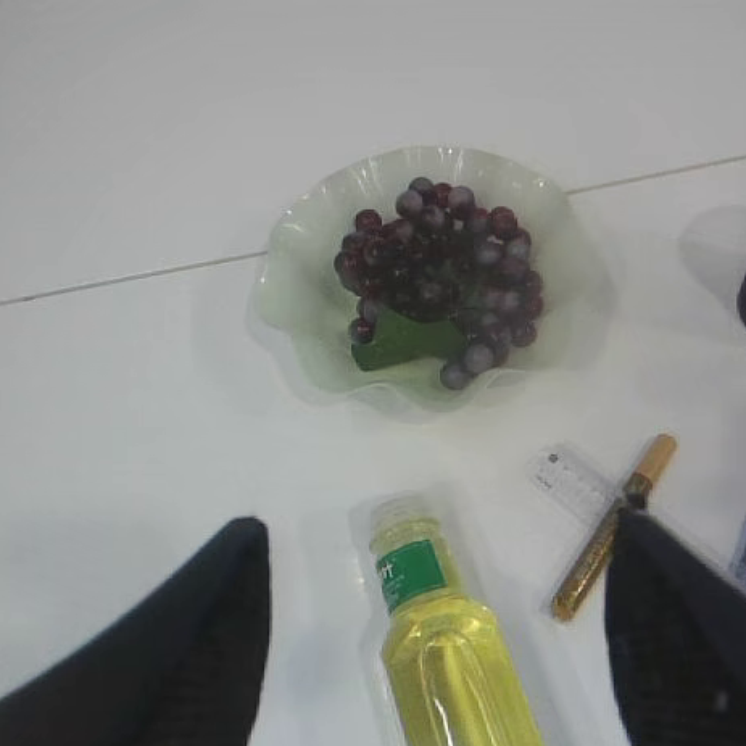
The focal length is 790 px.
Q: How far apart are the jaw tips and the bottle at pixel [466, 721] in inches? Round it.
A: 11
Q: Moving forward 9.7 inches along where it's aimed, does the hand stay short of the grape at pixel [366, 221]? True or false?
A: true
Q: Does the grape at pixel [366, 221] sit on the left-hand side of the gripper in this picture? True or false?
A: true
